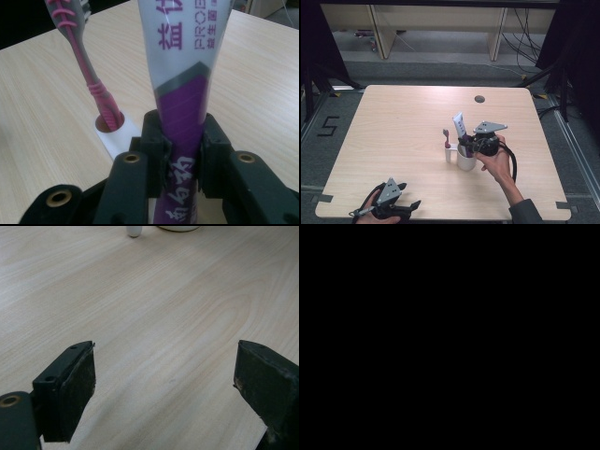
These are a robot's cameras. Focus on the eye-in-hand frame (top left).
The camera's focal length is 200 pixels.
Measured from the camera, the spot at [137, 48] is 36.5 cm away.
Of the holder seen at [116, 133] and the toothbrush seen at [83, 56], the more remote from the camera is the holder.
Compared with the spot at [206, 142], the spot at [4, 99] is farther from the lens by 23.5 cm.
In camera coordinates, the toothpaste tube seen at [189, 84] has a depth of 7.1 cm.
